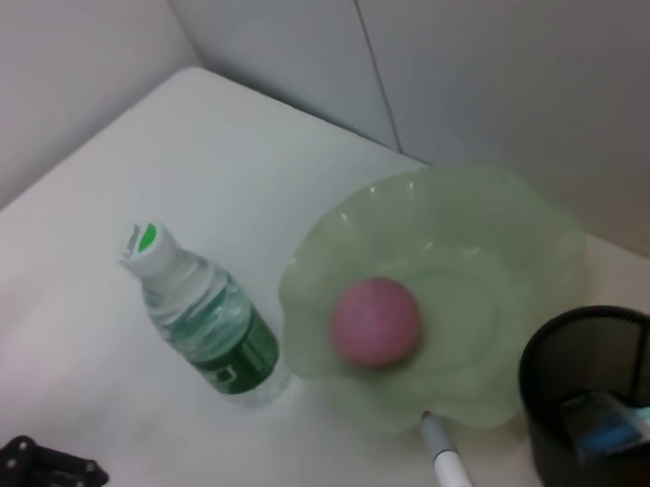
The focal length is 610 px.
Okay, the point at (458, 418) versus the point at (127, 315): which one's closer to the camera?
point at (458, 418)
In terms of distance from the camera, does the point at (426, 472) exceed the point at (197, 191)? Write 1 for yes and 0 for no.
0
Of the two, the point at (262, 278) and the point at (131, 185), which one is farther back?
point at (131, 185)
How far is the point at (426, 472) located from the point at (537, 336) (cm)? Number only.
13.2
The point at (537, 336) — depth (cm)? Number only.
32.5
